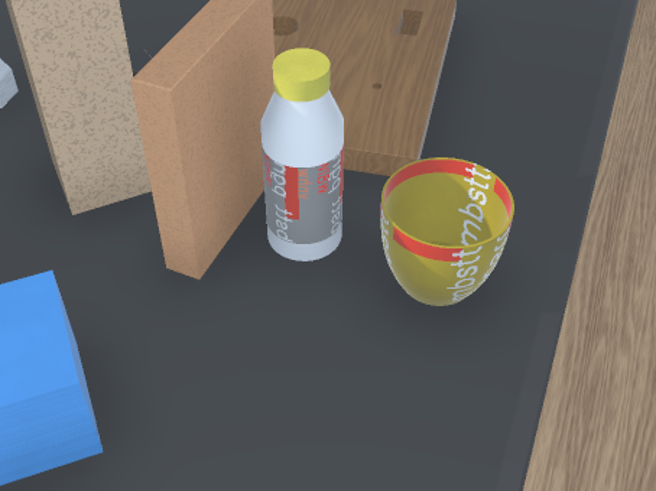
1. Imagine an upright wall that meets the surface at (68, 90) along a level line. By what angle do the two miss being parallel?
0 degrees.
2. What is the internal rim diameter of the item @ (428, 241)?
6.8 centimeters.
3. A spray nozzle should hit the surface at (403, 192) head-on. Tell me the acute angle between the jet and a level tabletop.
4 degrees.
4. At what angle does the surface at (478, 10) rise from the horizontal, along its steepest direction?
0 degrees.
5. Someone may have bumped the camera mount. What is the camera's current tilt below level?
47 degrees.
